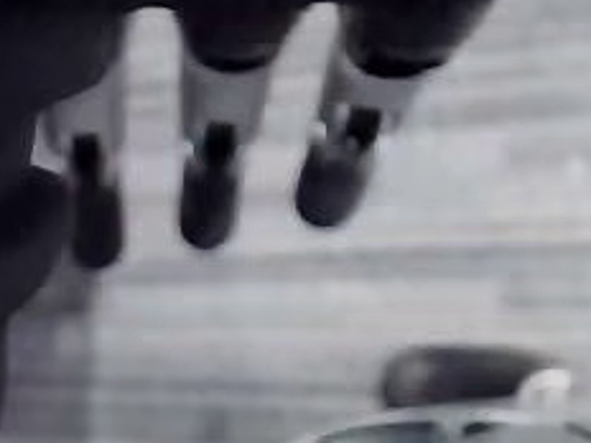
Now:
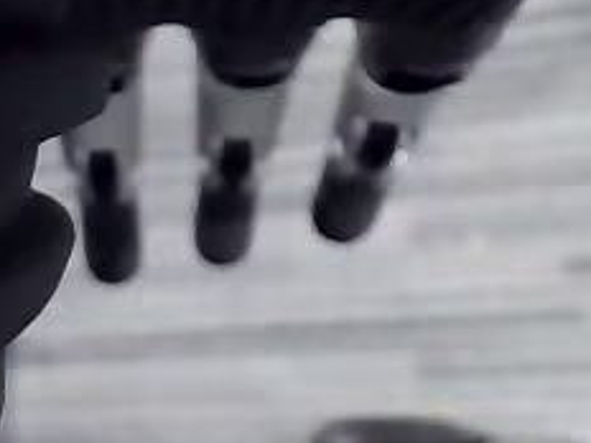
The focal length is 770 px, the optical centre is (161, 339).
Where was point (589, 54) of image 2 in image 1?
out of view
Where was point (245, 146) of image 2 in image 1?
moved
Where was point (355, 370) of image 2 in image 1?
[436, 298]
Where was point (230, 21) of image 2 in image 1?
on the gripper
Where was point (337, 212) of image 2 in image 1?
moved
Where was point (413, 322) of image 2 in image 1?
[500, 250]
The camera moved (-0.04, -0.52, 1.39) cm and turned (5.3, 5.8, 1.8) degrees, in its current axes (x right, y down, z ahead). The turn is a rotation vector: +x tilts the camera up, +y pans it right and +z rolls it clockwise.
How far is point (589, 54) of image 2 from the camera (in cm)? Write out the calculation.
Same point in image 1: out of view, so can't triangulate
Estimated depth ≈ 52.9 cm
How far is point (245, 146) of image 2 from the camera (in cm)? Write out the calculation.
Same point in image 1: it moved, so can't triangulate
Estimated depth ≈ 16.1 cm
